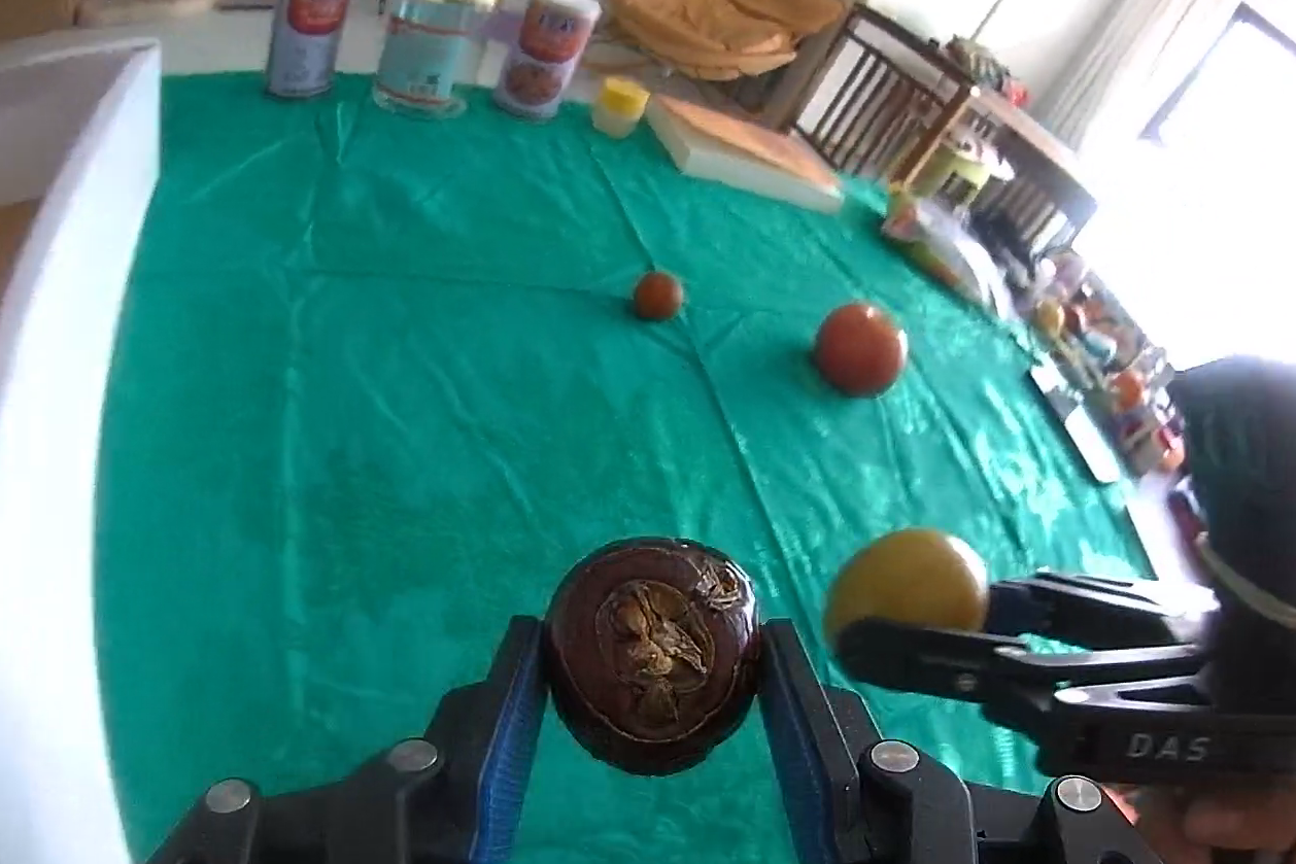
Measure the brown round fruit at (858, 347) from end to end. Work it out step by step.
Actual size ~ 6.2 cm
Opposite edges: (830, 315), (890, 383)
Size in the image = sqrt((890 - 830)**2 + (383 - 315)**2) = 91 px
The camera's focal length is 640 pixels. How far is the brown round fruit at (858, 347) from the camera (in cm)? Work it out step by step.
Depth = focal length * actual size / size in the image = 640 * 6.2 / 91 = 43.6 cm
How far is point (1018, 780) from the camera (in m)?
0.30
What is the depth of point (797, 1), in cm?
186.5
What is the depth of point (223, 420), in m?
0.23
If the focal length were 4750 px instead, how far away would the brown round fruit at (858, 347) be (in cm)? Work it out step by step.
Depth = focal length * actual size / size in the image = 4750 * 6.2 / 91 = 323.6 cm
